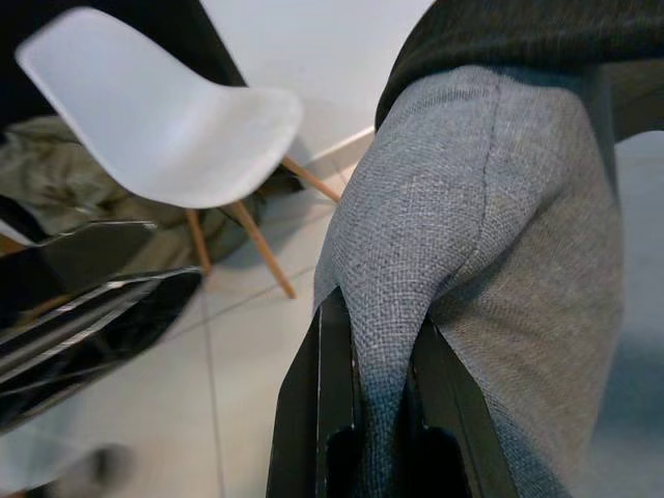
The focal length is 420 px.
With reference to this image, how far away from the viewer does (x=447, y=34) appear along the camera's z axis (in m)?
0.136

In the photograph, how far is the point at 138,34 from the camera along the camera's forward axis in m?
0.969

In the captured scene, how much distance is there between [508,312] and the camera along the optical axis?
106mm

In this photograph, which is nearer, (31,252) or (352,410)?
(352,410)

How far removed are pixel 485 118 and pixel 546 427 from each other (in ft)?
0.266

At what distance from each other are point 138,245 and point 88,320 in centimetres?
8.3

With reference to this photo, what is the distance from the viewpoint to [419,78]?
0.141m

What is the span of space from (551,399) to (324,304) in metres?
0.071

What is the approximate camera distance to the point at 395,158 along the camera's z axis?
0.107m

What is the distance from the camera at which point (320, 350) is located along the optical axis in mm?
74

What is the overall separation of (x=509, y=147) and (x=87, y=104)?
1.002 metres

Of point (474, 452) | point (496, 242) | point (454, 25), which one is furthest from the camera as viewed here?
point (454, 25)

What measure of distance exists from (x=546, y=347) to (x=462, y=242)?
0.159ft

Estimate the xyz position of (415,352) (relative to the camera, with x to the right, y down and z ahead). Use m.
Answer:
(0.015, 0.019, 0.075)

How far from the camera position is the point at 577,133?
0.123 metres

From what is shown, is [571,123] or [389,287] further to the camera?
[571,123]

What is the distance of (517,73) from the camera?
124mm

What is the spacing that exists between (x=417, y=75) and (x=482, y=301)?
80mm

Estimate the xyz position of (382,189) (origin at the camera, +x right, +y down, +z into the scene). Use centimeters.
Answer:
(1.2, -1.3, 9.8)

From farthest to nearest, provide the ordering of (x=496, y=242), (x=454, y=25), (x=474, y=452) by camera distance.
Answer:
(x=454, y=25) > (x=496, y=242) > (x=474, y=452)

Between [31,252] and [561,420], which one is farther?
[31,252]

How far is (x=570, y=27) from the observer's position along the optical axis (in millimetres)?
120

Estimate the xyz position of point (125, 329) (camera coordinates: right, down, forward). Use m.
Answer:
(-0.068, 0.028, 0.138)
